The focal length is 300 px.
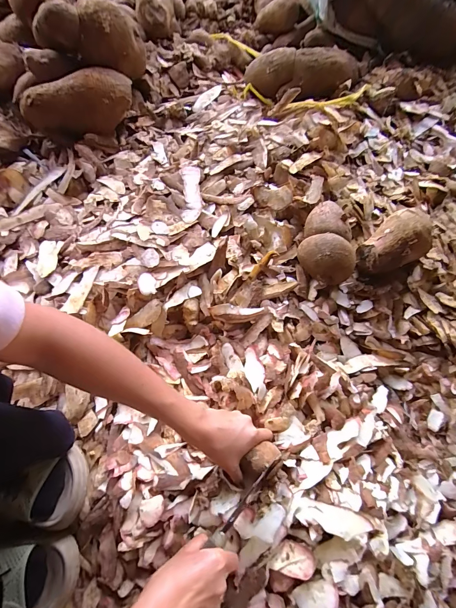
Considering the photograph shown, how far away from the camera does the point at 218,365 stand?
48.3cm

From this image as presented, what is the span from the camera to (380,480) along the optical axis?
389mm

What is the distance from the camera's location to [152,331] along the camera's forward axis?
1.624 ft

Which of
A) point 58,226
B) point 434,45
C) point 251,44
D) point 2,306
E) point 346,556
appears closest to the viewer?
point 2,306

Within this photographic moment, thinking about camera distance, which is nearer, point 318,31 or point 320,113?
point 320,113

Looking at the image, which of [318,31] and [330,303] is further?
[318,31]

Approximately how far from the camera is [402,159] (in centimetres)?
61.6

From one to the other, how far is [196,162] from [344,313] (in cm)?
40.6

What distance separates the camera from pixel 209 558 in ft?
1.04

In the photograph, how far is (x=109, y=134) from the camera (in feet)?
2.09

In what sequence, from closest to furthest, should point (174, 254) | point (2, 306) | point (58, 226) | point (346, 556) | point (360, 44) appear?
point (2, 306) → point (346, 556) → point (174, 254) → point (58, 226) → point (360, 44)

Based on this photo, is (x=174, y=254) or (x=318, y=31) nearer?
(x=174, y=254)

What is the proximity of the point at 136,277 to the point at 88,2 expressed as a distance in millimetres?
495

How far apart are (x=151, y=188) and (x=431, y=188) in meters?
0.52

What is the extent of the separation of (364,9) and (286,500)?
3.227 feet

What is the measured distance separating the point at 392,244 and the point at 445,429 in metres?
0.30

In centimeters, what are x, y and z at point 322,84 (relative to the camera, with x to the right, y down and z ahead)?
(21.8, -50.7, 69.0)

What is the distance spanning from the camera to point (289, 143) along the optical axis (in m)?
0.58

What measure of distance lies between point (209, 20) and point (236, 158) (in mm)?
618

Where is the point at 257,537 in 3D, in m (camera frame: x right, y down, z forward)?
(0.037, 0.292, 0.373)

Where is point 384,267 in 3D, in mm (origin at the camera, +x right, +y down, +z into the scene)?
(253, -59, 483)

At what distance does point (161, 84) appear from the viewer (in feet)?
2.40

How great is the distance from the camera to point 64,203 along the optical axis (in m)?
0.59
